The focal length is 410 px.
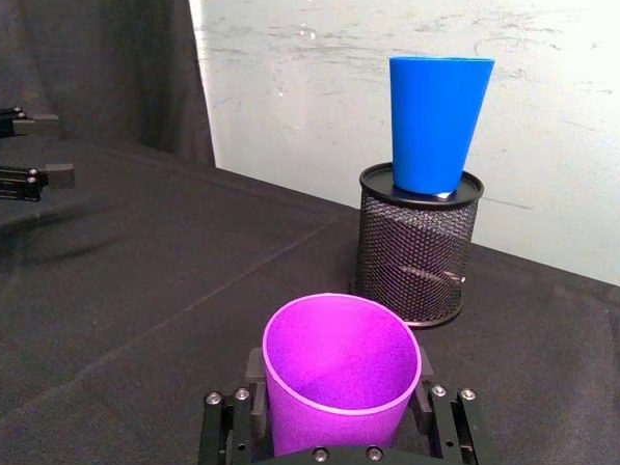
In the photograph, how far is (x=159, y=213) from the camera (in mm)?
468

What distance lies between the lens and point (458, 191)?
272 millimetres

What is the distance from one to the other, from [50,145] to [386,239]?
708 mm

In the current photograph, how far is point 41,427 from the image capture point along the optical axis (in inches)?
8.46

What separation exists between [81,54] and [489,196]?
768 mm

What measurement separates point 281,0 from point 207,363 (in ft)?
2.43

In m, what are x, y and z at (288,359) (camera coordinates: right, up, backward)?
(-0.009, -0.051, -0.162)

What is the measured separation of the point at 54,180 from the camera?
31.0 centimetres

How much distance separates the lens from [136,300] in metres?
0.32

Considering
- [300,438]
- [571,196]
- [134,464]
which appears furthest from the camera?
[571,196]

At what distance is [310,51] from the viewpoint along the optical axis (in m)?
0.78

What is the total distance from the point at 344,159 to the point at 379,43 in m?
0.22

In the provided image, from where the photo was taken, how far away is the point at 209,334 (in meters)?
0.28

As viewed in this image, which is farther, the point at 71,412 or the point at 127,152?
the point at 127,152

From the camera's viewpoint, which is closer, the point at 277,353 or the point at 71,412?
the point at 277,353

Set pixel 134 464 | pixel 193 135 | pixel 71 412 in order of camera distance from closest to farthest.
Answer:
pixel 134 464, pixel 71 412, pixel 193 135

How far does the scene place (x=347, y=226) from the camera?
1.452ft

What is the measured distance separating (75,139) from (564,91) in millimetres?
817

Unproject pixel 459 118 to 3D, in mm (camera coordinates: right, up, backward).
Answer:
(88, 67, -241)

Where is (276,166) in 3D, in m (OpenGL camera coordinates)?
(-0.077, 0.153, -0.947)

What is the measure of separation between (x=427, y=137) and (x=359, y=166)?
0.55 m

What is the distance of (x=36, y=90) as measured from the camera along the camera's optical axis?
0.71 m

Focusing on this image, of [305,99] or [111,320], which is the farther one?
[305,99]
